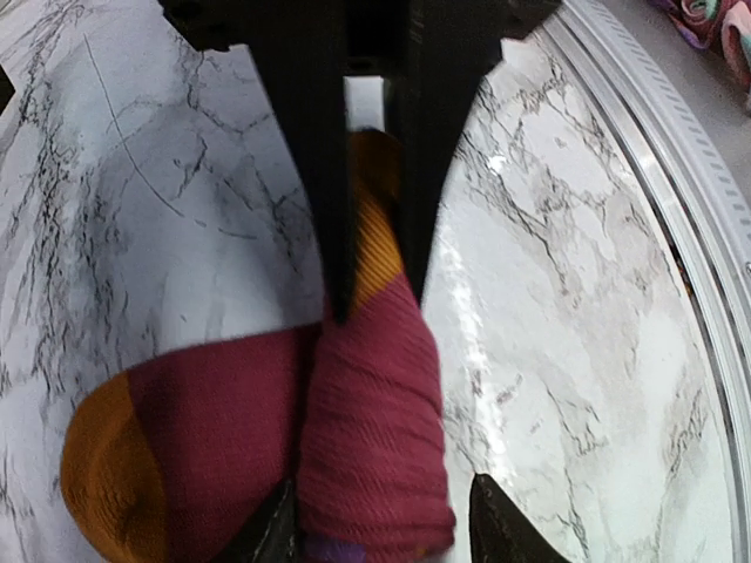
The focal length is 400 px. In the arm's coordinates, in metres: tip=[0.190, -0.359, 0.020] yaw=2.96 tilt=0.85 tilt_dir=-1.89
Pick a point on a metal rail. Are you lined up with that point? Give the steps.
Metal rail: pixel (691, 236)
Spot straight below the gripper: (386, 495)
Error right in the picture ≈ 0.164 m
Error up in the picture ≈ 0.101 m
Picture right, in the arm's axes = (cos(yaw), sin(yaw)) = (cos(2.96), sin(2.96)) = (-0.984, 0.181)
Picture up, in the arm's axes = (-sin(yaw), cos(yaw)) = (-0.181, -0.984)
Move = error right · picture right + error up · picture up = 0.164 · (-0.984, 0.181) + 0.101 · (-0.181, -0.984) = (-0.180, -0.070) m
New position = tip + move = (0.190, -0.359) + (-0.180, -0.070) = (0.010, -0.429) m
Distance to move = √((-0.180)² + (-0.070)²) = 0.193 m
Lined up (within 0.02 m)? 0.193 ≥ 0.02, so no
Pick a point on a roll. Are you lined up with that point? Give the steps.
Roll: pixel (371, 411)
Spot straight below the gripper: (386, 495)
Error right in the picture ≈ -0.007 m
Error up in the picture ≈ 0.020 m
Picture right, in the arm's axes = (cos(yaw), sin(yaw)) = (cos(2.96), sin(2.96)) = (-0.984, 0.181)
Picture up, in the arm's axes = (-sin(yaw), cos(yaw)) = (-0.181, -0.984)
Move = error right · picture right + error up · picture up = -0.007 · (-0.984, 0.181) + 0.020 · (-0.181, -0.984) = (0.003, -0.021) m
New position = tip + move = (0.190, -0.359) + (0.003, -0.021) = (0.193, -0.380) m
Distance to move = √(0.003² + (-0.021)²) = 0.021 m
Lined up (within 0.02 m)? 0.021 ≥ 0.02, so no
